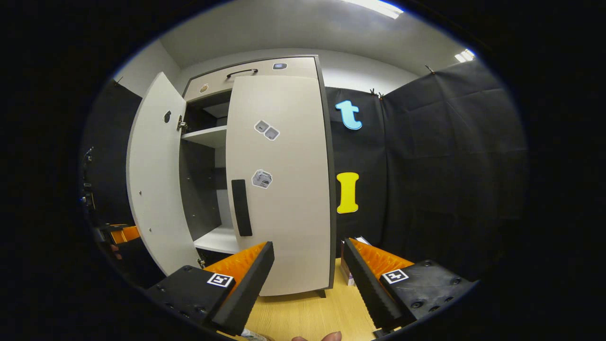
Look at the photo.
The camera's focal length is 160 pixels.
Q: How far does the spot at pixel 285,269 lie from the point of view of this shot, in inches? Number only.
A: 14.4
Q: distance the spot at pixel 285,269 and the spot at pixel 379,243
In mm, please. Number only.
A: 1068
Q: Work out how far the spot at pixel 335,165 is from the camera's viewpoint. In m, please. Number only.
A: 1.004
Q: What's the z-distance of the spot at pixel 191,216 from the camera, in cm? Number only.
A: 41.9
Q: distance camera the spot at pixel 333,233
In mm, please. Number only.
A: 385
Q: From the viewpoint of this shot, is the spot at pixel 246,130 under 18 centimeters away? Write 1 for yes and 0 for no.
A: 0
